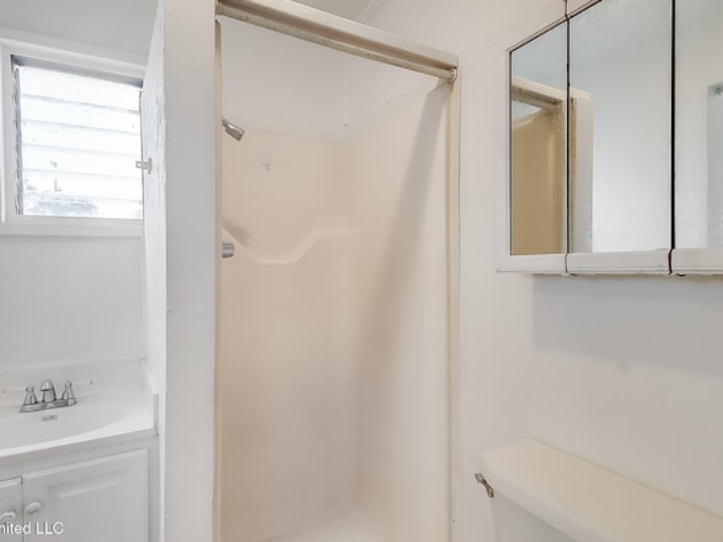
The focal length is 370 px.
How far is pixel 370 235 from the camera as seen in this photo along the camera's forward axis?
1717mm

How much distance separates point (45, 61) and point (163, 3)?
3.76ft

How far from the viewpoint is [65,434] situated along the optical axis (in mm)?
1374

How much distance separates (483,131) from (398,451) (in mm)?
1243

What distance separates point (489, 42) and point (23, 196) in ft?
6.05

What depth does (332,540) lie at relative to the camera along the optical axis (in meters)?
1.66

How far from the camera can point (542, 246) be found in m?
0.89

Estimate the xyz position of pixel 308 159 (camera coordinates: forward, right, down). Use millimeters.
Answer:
(1853, -260, -554)

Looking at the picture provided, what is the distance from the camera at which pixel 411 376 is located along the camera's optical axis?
1.45m

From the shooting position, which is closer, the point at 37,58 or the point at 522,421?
the point at 522,421

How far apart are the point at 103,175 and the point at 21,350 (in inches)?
30.8

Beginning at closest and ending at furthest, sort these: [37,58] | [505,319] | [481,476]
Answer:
[481,476], [505,319], [37,58]

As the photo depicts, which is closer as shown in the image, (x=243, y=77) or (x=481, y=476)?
(x=481, y=476)

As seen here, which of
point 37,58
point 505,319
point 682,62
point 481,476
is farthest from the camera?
point 37,58

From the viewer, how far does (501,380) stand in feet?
3.48

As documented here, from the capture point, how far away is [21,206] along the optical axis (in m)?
1.54

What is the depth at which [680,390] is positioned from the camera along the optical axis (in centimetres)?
68

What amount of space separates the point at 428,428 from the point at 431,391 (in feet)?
0.46

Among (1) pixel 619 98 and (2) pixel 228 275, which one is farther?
(2) pixel 228 275

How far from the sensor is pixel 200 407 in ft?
2.93

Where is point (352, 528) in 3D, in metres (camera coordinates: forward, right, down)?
(1.72, -0.04, 1.19)

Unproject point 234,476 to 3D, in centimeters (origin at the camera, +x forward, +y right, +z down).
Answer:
(165, -56, 91)

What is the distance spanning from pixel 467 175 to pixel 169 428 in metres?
1.07
